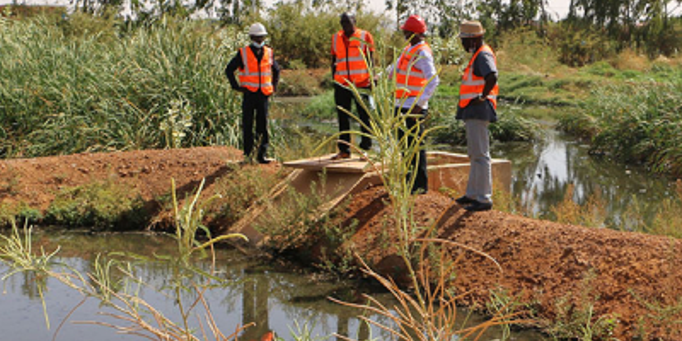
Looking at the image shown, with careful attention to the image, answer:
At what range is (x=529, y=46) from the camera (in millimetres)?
40242

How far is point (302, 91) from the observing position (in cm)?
3177

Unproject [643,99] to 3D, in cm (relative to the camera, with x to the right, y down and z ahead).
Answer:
(583, -136, 1929)

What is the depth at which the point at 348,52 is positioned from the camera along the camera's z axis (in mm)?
10091

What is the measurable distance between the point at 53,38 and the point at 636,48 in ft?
124

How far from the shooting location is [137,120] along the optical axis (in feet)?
46.1

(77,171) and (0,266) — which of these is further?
(77,171)

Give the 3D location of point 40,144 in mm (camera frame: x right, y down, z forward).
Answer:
(-4138, -360, 13609)

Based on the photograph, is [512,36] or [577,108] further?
[512,36]

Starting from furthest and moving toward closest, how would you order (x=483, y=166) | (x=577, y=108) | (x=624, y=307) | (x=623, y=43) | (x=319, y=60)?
1. (x=623, y=43)
2. (x=319, y=60)
3. (x=577, y=108)
4. (x=483, y=166)
5. (x=624, y=307)

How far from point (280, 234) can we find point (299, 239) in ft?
0.79

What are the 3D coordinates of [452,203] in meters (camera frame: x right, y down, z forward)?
(1.06, 0.32, 9.42)

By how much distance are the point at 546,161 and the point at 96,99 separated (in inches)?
341

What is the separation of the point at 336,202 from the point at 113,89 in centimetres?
564

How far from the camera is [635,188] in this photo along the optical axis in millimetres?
15526

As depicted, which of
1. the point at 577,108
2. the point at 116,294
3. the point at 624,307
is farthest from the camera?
the point at 577,108

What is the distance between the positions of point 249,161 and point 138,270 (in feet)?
9.89

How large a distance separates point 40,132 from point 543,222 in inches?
300

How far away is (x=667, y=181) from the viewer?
16378 millimetres

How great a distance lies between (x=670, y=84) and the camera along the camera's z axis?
19025 millimetres

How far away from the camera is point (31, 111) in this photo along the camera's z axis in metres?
13.7

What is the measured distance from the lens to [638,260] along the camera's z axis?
25.0ft

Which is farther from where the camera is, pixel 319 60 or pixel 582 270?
pixel 319 60
